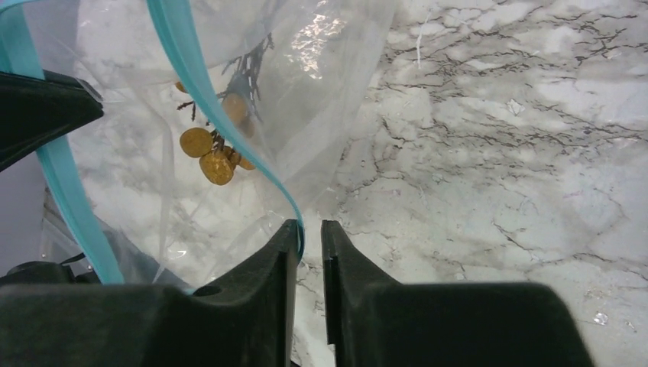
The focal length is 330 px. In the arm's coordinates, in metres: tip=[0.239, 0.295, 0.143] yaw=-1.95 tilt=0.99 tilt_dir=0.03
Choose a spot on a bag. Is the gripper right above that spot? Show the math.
Bag: pixel (228, 80)
Spot straight below the gripper: (402, 208)
Error right in the picture ≈ -0.180 m
Error up in the picture ≈ 0.127 m
Picture right, in the arm's axes = (cos(yaw), sin(yaw)) = (cos(-1.95), sin(-1.95)) = (-0.370, -0.929)
Picture up, in the arm's axes = (-sin(yaw), cos(yaw)) = (0.929, -0.370)
Move = error right × picture right + error up × picture up = -0.180 × (-0.370, -0.929) + 0.127 × (0.929, -0.370) = (0.185, 0.120) m
Target = tip + move = (0.239, 0.295) + (0.185, 0.120) = (0.424, 0.415) m
Length of the move = √(0.185² + 0.120²) = 0.221 m
Lined up (within 0.02 m)? 0.221 ≥ 0.02, so no
